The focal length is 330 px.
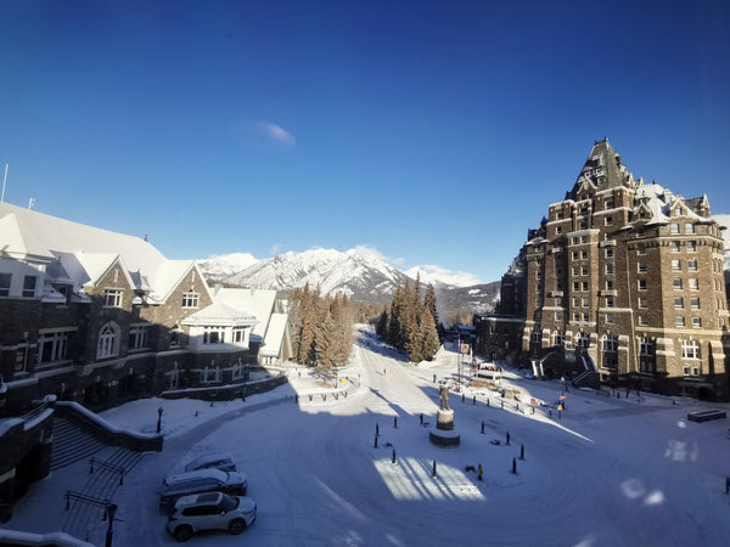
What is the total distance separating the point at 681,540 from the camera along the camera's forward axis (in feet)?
45.0

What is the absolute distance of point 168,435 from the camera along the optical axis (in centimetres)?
2297

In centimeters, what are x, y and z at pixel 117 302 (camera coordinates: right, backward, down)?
(-2016, -2717, 233)

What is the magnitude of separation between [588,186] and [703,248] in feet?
55.4

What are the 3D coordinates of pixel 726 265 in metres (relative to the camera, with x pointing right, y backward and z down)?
(64.98, -59.91, -1.42)

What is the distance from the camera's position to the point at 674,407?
3678 centimetres

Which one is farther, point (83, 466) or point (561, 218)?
point (561, 218)

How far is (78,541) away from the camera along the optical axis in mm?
10172

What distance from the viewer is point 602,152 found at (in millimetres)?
54812

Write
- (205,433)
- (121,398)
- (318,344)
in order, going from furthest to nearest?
(318,344)
(121,398)
(205,433)

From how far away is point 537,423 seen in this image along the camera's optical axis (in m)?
28.9

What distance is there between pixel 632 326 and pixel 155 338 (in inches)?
2315

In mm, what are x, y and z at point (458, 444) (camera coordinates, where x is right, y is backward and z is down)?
(6263, -22453, 11502)

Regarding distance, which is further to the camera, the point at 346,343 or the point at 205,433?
the point at 346,343

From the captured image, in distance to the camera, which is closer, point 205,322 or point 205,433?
point 205,433

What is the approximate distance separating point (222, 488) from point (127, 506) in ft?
13.3

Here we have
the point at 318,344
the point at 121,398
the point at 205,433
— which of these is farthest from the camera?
the point at 318,344

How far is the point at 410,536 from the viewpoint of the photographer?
1318 centimetres

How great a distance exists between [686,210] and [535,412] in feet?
119

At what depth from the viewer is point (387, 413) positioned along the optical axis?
1187 inches

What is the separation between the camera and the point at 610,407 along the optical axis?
35.5m

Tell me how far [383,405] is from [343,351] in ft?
64.5

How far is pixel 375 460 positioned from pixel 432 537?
7.09 m
